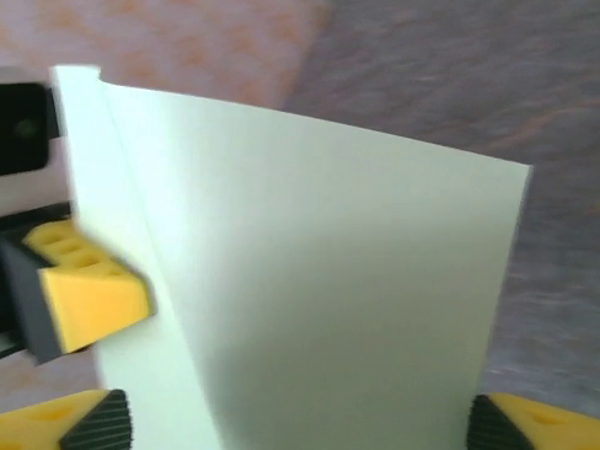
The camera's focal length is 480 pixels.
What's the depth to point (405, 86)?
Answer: 60.6 cm.
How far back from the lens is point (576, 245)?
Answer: 37.9 cm.
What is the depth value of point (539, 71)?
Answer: 47.3 cm.
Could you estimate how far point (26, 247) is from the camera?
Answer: 19.0 cm.
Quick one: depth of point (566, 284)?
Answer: 37.2 cm.
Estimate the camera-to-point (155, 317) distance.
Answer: 18.8 cm.
